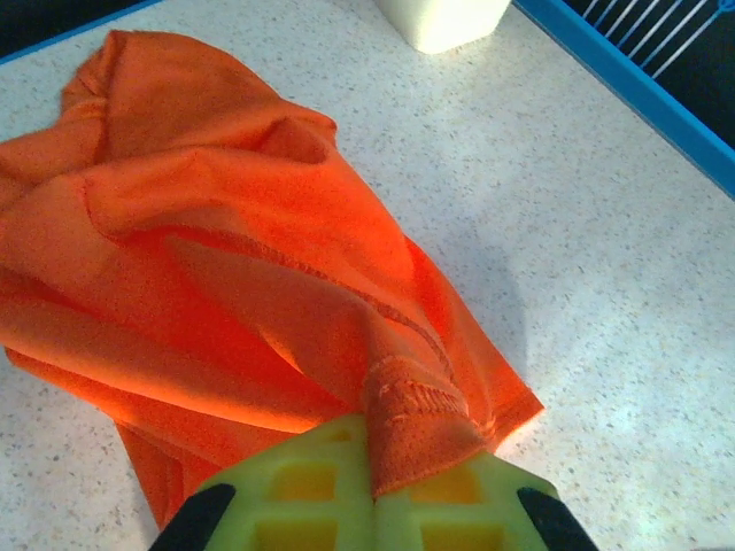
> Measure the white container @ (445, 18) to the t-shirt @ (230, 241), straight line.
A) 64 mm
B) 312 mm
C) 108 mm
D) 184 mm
B
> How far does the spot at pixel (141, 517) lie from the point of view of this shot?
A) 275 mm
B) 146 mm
A
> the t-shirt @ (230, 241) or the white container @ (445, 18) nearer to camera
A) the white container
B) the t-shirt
B
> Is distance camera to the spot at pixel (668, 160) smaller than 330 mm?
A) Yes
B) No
B
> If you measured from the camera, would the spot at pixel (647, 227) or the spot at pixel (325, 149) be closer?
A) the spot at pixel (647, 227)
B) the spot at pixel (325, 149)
B
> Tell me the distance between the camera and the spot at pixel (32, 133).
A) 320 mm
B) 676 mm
A
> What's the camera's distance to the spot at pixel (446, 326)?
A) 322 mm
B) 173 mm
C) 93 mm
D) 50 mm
A
